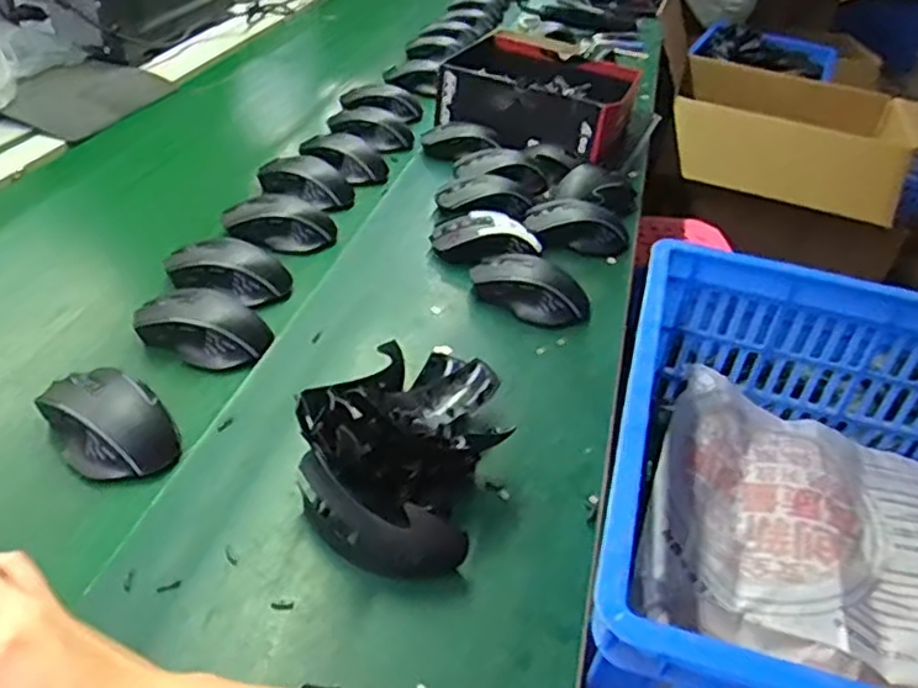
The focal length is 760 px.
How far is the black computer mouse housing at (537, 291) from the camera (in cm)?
74.0
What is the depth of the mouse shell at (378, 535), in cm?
49.3
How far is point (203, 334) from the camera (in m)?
0.637
